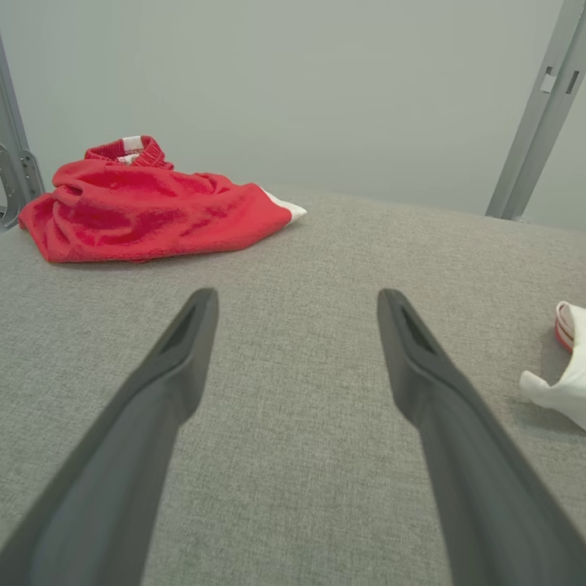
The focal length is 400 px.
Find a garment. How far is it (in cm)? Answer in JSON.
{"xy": [128, 210], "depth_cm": 28.7}
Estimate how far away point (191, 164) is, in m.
0.696
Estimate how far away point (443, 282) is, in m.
0.307
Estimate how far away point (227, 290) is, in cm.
28.2
